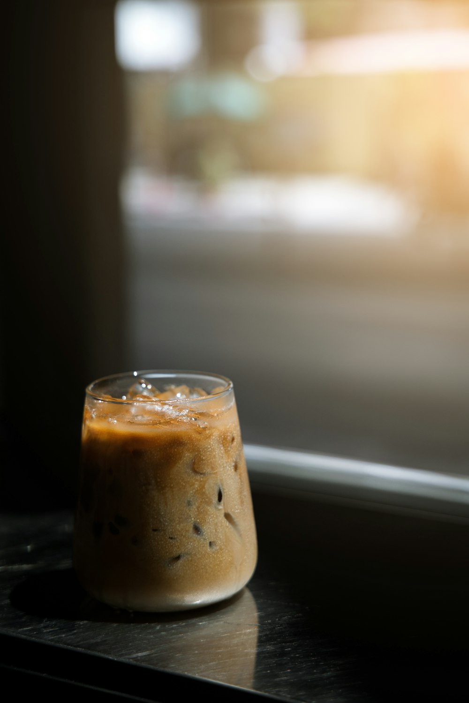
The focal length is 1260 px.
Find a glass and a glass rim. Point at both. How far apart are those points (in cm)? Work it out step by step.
Glass: at (162, 493), depth ≈ 53.4 cm
Glass rim: at (158, 375), depth ≈ 60.4 cm
Offset in the image plane ≈ 4.9 cm
Depth offset = 60.4 − 53.4 = 7.0 cm
Distance = √(offset in the image plane² + depth offset²) = √(4.9² + 7.0²) = 8.5 cm
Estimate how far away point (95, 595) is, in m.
0.552
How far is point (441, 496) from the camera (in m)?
0.700
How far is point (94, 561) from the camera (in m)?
0.545
